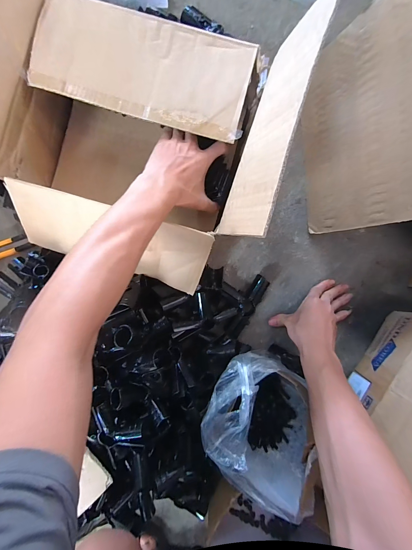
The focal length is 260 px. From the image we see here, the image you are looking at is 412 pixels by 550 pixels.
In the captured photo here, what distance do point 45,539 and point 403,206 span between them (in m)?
0.484

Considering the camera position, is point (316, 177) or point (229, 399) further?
point (316, 177)

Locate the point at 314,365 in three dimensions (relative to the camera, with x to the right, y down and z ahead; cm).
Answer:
(15.9, 13.2, 37.7)

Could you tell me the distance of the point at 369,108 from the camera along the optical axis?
378 mm

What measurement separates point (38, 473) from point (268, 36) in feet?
2.286

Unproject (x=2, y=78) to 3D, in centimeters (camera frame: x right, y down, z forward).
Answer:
(-27.4, -26.4, 34.5)

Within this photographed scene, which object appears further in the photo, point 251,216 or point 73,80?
point 73,80

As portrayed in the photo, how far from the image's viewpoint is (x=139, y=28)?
1.221 feet

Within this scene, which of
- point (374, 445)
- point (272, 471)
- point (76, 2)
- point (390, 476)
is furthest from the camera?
point (272, 471)

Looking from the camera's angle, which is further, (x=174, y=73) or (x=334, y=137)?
(x=334, y=137)

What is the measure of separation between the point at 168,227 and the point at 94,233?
0.453ft

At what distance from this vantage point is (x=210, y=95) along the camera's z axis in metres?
0.373

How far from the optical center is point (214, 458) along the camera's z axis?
0.401 m

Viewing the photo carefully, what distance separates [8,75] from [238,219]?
0.372 m

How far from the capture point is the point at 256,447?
0.492 metres

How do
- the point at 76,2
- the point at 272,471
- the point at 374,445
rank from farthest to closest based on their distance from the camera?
the point at 272,471 → the point at 76,2 → the point at 374,445

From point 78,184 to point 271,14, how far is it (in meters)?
0.480

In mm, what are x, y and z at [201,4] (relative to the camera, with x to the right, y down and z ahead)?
(-8, -512, 487)

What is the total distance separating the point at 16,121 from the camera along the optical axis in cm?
37.6

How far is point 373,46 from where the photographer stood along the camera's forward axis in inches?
14.16

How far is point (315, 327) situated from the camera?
16.91 inches

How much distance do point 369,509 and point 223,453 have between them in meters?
0.217

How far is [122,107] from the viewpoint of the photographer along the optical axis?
1.222 ft
